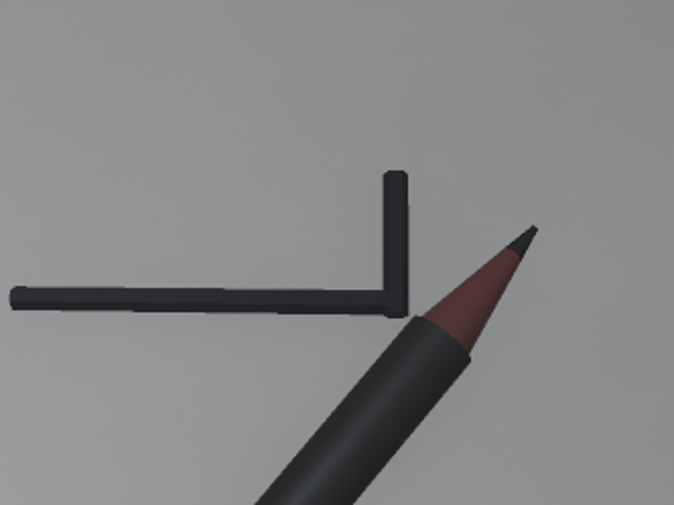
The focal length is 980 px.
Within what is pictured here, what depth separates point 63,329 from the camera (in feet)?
0.641

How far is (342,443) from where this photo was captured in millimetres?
174

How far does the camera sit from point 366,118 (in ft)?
0.690

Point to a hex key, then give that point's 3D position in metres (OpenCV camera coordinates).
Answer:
[256, 299], at (-0.016, 0.009, 0.192)

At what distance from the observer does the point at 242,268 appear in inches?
7.85

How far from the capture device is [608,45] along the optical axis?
0.215 meters

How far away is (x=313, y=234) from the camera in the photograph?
20.2 cm

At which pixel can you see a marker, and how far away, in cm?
[327, 475], 17.2 cm

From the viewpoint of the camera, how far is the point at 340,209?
0.667 feet
